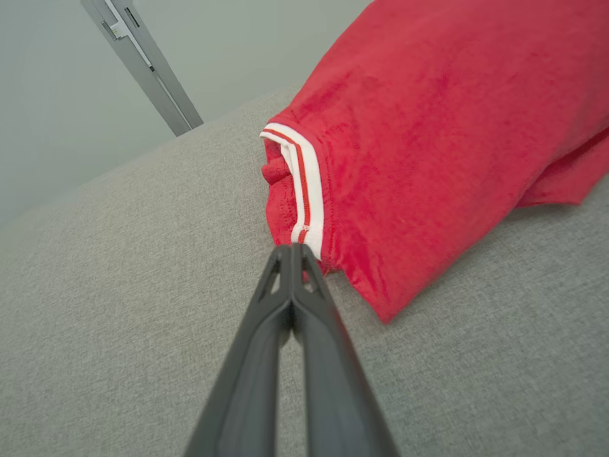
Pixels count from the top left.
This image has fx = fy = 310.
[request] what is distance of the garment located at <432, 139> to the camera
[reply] 16.1 centimeters
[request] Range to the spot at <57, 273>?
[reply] 26.5 centimeters
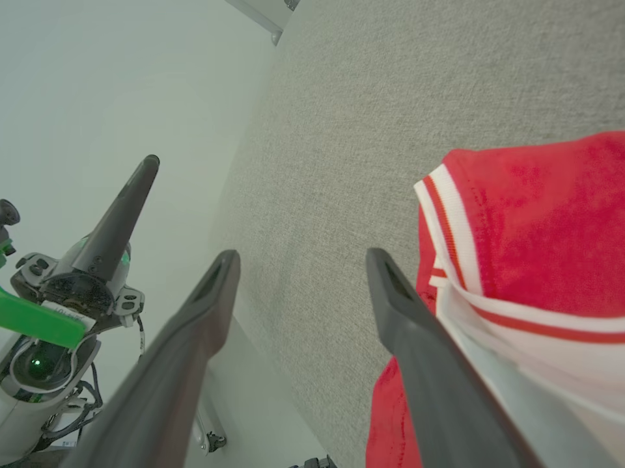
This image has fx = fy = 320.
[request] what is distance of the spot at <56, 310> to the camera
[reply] 18.6 centimeters
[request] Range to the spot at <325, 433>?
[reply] 23.7 centimeters
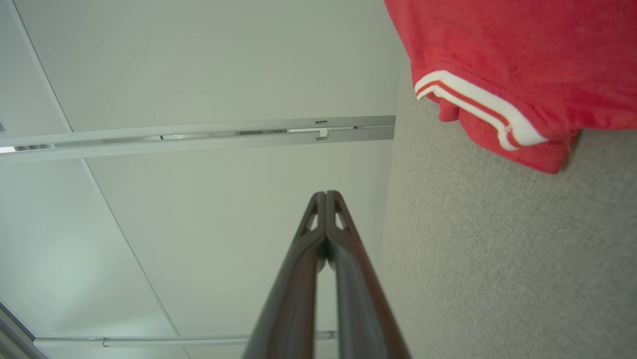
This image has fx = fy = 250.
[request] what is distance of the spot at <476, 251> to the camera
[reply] 18.1 centimeters
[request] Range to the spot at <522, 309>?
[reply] 14.5 centimeters
